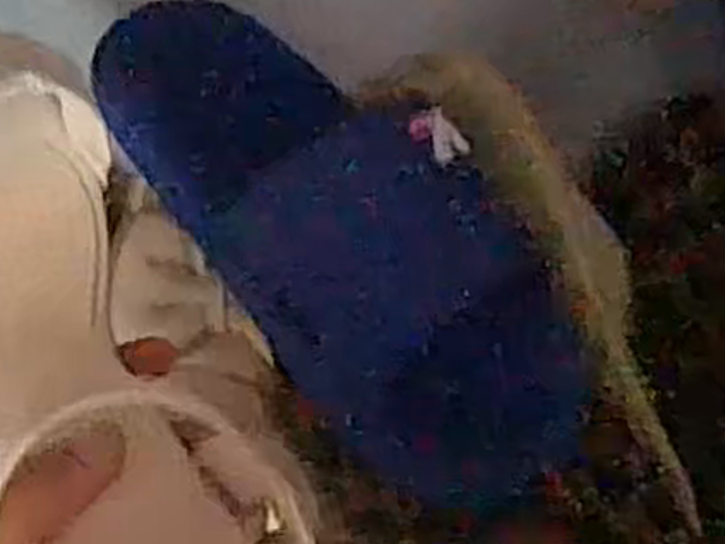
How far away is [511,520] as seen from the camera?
21.42 inches

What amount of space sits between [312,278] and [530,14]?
17.4 centimetres

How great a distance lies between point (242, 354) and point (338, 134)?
109 mm

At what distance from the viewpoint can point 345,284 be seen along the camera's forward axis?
0.542 metres

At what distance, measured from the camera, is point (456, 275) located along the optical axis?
21.72 inches

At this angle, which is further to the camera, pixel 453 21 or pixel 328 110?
pixel 453 21

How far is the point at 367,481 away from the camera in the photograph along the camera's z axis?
0.529 metres

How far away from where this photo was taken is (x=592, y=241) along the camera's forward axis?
1.837ft

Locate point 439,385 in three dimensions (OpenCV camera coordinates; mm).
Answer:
(34, 50, 544)

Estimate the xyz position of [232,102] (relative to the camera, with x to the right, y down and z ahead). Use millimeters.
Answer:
(-58, -75, 542)

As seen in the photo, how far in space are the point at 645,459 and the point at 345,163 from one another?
18.8cm

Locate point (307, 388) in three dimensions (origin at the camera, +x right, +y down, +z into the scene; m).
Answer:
(-0.024, 0.051, 0.529)

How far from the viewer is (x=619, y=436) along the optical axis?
55.5cm

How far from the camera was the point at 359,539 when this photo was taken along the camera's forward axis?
1.715 feet

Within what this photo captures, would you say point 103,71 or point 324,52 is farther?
point 324,52

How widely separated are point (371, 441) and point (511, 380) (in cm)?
7.0

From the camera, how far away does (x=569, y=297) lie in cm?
55.8

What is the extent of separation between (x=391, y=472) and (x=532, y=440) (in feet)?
0.217

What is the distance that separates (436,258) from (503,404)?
0.235ft

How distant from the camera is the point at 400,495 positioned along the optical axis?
0.531 metres
